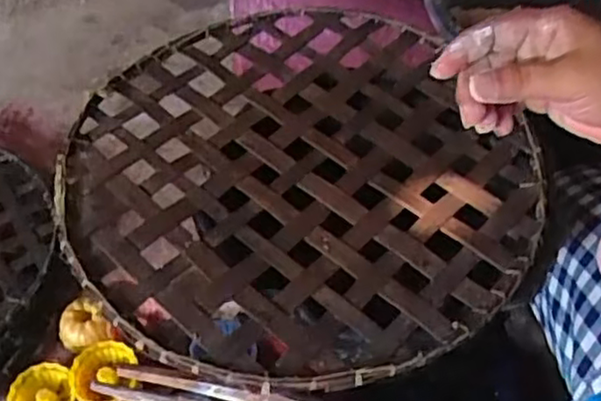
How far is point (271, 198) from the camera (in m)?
0.540
